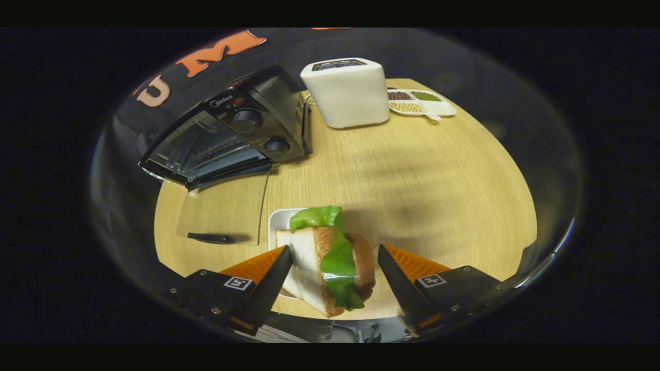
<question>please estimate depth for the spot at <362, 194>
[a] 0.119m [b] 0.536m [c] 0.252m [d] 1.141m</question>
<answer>[c]</answer>
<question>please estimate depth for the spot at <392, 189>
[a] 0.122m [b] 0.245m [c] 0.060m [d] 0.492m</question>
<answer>[b]</answer>
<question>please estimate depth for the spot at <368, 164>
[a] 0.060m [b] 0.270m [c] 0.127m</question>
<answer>[b]</answer>
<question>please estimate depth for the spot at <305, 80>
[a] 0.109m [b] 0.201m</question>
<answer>[b]</answer>
